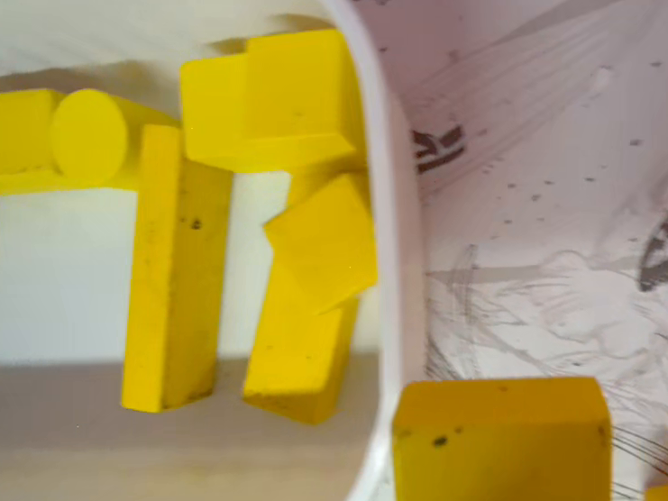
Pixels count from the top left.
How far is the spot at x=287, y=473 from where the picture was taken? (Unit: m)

In camera coordinates, the spot at x=287, y=473 has a depth of 0.223m.

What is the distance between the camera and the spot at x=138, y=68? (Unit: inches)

The spot at x=138, y=68 sits 10.1in from the camera.

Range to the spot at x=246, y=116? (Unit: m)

Measured from the camera, the spot at x=246, y=116 is 0.197m away.

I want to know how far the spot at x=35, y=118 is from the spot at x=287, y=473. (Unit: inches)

Measured point to point, the spot at x=35, y=118 and the spot at x=287, y=473 are 5.6in apart.

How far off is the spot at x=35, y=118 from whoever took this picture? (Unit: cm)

Relative to the camera, the spot at x=35, y=118 sits at a depth of 25.1cm.

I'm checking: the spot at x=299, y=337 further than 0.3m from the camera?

No.

